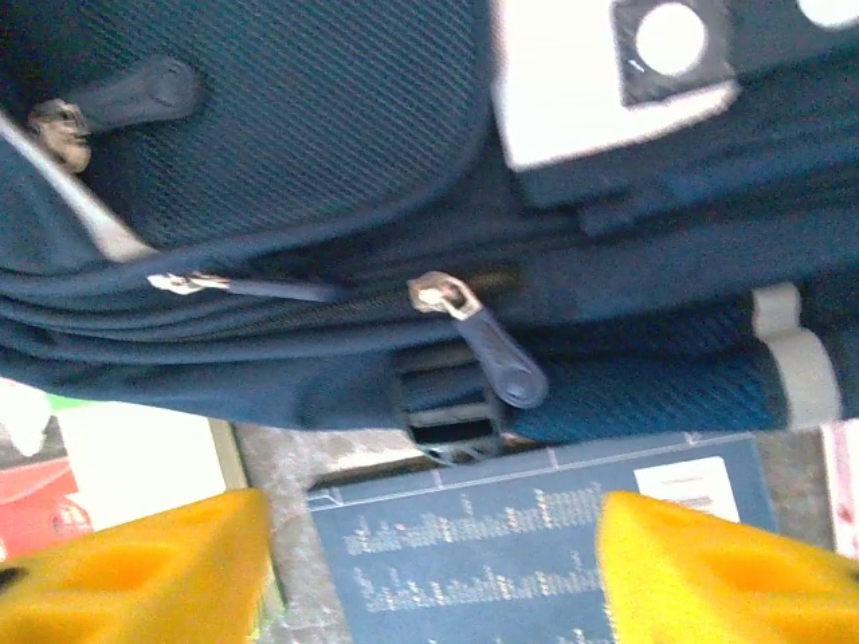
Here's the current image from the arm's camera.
<question>For someone behind the camera facing the same way, is the bag at (297, 173) on their left-hand side?
a. no b. yes</question>
<answer>b</answer>
<question>If this image were split down the middle into two tiles, which tile would lack the part of the bag at (297, 173), left or right?
a. right b. left</question>
<answer>a</answer>
